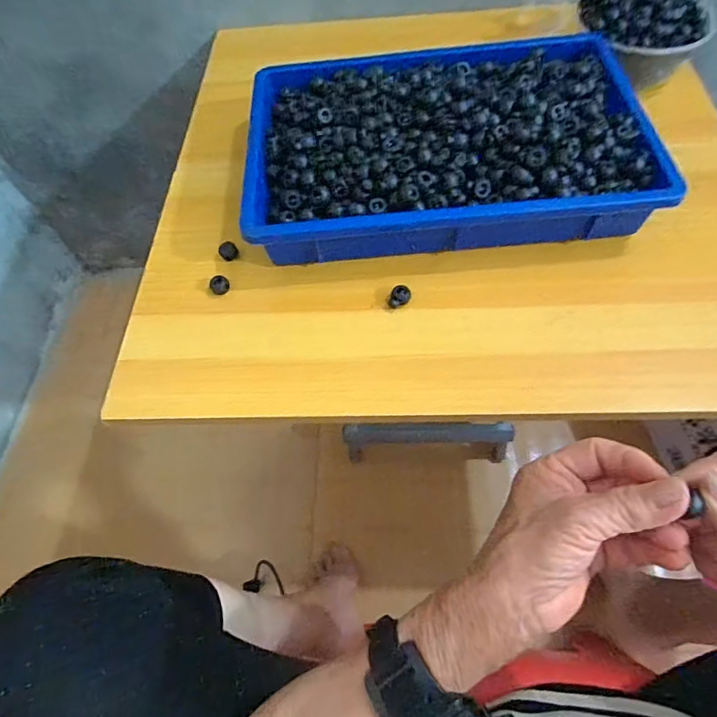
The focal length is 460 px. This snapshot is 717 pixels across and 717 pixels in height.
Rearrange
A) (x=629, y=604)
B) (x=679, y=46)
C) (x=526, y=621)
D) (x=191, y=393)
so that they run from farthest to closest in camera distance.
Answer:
(x=629, y=604) → (x=679, y=46) → (x=191, y=393) → (x=526, y=621)

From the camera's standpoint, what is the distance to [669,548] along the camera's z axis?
0.24 metres

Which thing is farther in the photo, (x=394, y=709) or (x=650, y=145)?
(x=650, y=145)

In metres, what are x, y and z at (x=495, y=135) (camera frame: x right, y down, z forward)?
(0.119, -0.194, 0.403)

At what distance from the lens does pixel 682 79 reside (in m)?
0.52

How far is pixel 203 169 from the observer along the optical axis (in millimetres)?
513

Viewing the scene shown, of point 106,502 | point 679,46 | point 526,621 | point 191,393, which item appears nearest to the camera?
point 526,621

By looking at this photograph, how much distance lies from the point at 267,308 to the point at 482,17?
511 millimetres

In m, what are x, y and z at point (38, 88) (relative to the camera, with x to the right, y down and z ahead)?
(-0.525, -0.443, 0.760)

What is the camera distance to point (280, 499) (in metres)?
0.83

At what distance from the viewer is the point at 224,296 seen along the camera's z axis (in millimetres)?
432

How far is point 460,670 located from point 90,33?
89.9cm

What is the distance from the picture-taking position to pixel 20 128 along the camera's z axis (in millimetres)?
829

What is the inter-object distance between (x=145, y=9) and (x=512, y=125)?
570 mm

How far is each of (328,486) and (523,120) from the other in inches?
25.19

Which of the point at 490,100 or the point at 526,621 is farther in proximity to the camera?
the point at 490,100

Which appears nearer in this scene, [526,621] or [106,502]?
[526,621]

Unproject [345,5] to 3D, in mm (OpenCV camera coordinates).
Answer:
(-18, -473, 620)

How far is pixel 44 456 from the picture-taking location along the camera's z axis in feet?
2.94

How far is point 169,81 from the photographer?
733mm

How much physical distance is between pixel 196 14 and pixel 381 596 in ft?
2.96

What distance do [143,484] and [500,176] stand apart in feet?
2.62

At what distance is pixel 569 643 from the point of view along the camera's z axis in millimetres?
638
